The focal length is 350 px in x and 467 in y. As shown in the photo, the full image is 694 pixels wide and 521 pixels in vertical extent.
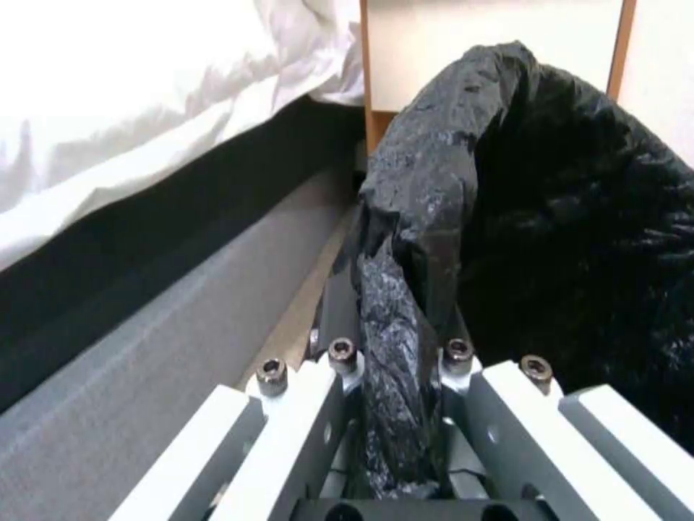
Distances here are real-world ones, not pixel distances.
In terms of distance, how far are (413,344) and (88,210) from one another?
1.249 feet

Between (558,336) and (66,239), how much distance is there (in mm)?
438

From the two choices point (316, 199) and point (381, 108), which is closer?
point (381, 108)

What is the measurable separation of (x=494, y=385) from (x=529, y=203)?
0.438ft

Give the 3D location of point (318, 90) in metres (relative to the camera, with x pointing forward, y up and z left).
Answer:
(0.606, 0.223, 0.051)

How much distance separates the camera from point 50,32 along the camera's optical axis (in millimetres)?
297

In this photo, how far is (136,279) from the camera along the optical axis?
44.1 cm

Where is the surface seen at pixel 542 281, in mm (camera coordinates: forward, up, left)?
(207, -8, -114)

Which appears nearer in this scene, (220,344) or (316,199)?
(220,344)

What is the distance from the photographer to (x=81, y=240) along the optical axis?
0.368 meters

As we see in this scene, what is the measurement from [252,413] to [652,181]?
0.212 metres

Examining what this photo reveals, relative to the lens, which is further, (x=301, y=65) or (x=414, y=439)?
(x=301, y=65)

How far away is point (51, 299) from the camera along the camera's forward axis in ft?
1.187

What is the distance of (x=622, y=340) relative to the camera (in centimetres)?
20.5

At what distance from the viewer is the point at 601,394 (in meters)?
0.077

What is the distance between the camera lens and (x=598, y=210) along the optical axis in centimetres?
19.0

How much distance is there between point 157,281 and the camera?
18.34 inches

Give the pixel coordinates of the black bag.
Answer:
[426,218]
